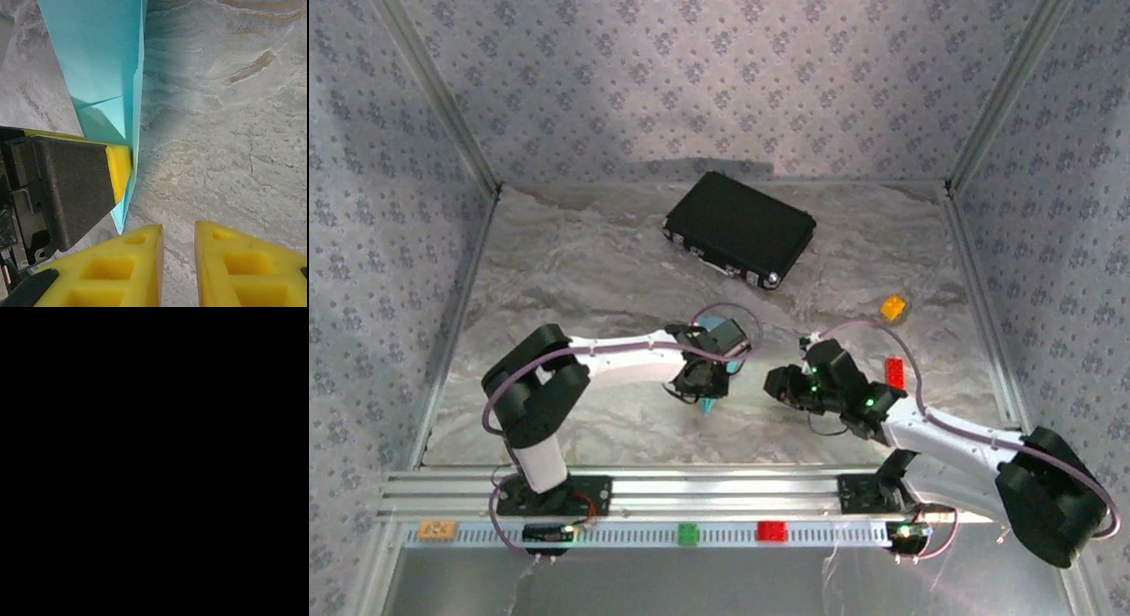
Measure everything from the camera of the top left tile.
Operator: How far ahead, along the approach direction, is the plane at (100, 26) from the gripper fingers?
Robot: Approximately 10.8 centimeters.
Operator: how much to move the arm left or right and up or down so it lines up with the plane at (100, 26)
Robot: Slide 4.4 centimeters left and 5.0 centimeters up.
